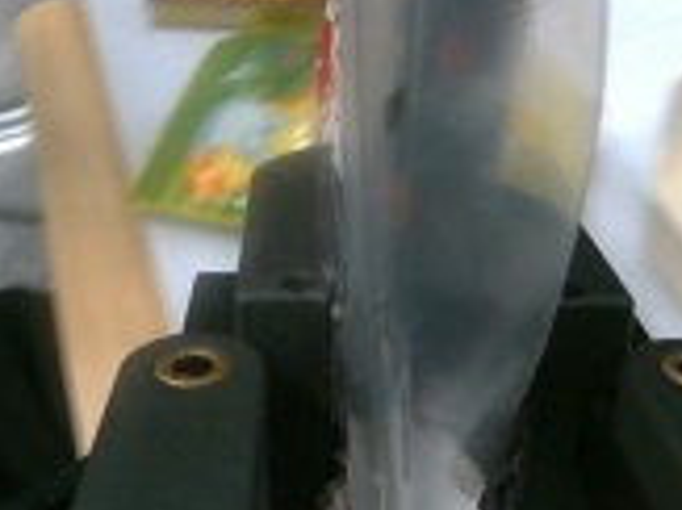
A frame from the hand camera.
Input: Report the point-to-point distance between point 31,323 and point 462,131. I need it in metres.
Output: Between point 31,323 and point 462,131, the distance is 0.434 meters.
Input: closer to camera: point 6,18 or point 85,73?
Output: Of point 6,18 and point 85,73, the lower depth value goes to point 85,73.
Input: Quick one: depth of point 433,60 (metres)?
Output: Point 433,60 lies at roughly 0.063 meters from the camera.
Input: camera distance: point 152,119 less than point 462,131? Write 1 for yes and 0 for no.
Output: 0
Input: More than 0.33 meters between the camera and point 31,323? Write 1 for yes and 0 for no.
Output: 1
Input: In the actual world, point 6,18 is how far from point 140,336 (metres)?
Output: The distance separating point 6,18 and point 140,336 is roughly 1.424 meters.
